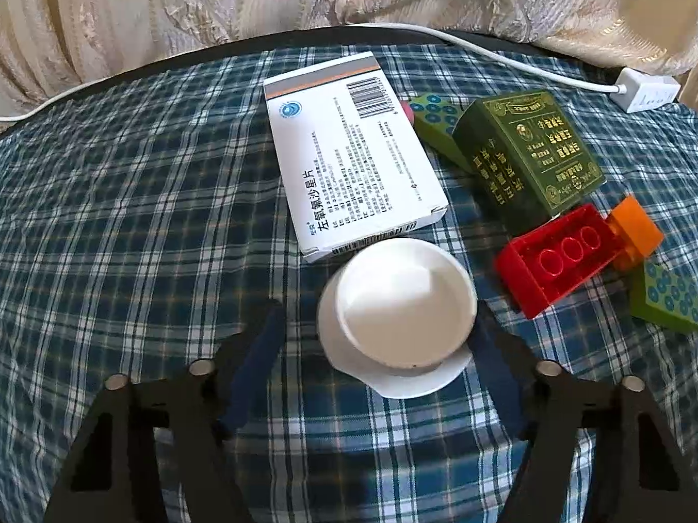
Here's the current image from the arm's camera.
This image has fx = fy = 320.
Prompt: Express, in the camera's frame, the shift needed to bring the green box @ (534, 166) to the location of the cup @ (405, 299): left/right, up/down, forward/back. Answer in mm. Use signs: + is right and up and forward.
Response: -61, -51, -22

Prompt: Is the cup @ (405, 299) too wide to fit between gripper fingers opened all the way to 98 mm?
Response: no

